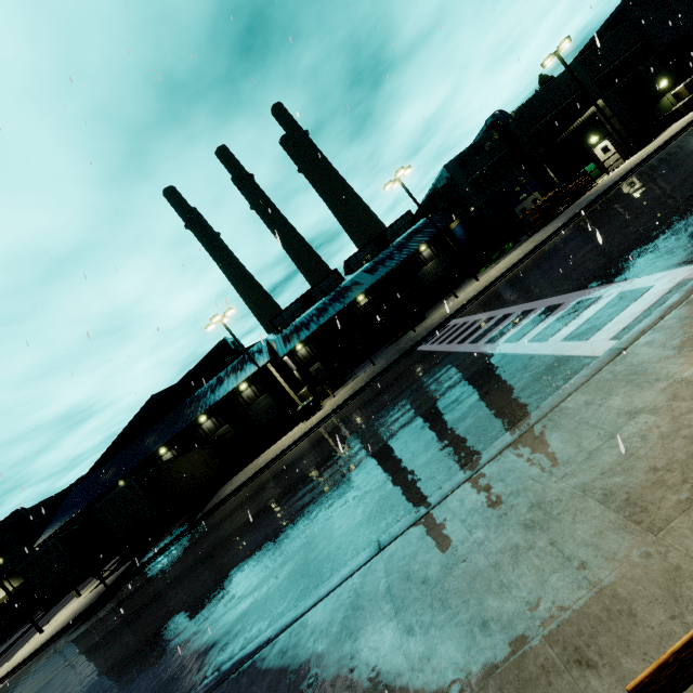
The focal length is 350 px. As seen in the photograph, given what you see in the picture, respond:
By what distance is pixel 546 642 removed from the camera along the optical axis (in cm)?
277

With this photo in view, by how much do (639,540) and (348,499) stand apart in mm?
6526

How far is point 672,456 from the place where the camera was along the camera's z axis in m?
3.38

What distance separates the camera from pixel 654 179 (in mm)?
15883

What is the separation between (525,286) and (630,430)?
12.6m

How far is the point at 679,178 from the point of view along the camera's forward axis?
42.9ft

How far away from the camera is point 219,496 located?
74.2ft

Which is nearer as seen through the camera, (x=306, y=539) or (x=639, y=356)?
(x=639, y=356)

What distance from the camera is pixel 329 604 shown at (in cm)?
507

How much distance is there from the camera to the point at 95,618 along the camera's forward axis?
57.4 ft

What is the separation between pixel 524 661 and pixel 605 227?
54.4 ft

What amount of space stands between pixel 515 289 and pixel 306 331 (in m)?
23.0

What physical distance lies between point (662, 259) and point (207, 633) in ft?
43.7

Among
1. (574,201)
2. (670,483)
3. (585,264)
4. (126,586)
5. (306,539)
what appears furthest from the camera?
(574,201)

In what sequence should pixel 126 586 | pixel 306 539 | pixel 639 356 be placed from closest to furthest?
pixel 639 356 → pixel 306 539 → pixel 126 586

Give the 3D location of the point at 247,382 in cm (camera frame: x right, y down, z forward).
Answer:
(-986, 361, 3450)

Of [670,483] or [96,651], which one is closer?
[670,483]

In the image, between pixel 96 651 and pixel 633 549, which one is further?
pixel 96 651

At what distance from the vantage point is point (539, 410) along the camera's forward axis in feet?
18.3

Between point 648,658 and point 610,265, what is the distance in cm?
1059

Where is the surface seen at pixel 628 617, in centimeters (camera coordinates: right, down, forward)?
(207, 199, 254)

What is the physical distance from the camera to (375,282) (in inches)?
1369

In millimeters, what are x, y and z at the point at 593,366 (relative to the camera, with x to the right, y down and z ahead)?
(4008, 325, 5613)
